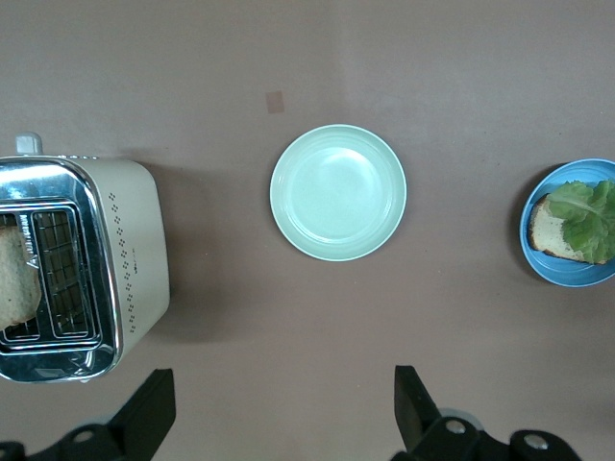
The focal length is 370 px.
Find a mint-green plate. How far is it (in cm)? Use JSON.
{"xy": [338, 181], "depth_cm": 55.6}
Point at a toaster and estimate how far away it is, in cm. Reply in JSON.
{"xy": [84, 211], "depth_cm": 37.9}
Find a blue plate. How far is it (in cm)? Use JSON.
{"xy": [564, 273], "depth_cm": 58.6}
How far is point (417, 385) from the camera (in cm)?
13.1
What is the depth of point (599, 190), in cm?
55.1
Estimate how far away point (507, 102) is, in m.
0.55
